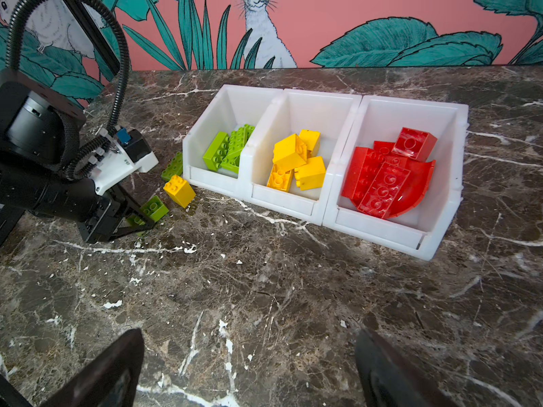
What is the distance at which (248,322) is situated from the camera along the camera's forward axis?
0.282m

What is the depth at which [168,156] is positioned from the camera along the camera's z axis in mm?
466

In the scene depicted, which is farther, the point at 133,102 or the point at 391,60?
the point at 133,102

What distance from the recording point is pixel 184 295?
30.9cm

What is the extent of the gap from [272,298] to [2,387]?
1.312ft

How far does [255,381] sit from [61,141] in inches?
12.60

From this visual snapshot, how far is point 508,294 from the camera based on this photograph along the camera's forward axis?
0.268 meters

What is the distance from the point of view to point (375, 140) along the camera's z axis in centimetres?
36.5

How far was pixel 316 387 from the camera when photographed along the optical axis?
0.793 feet

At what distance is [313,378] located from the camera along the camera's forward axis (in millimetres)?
246

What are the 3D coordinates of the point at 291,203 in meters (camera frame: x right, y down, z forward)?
(0.025, 0.002, 0.316)

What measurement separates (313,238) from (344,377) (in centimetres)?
15.2

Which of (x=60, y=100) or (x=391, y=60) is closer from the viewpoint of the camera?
(x=60, y=100)

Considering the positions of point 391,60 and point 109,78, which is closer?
point 391,60

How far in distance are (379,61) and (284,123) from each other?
0.990 feet

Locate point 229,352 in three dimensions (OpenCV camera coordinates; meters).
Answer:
(-0.052, 0.170, 0.267)

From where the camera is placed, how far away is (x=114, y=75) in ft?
2.459
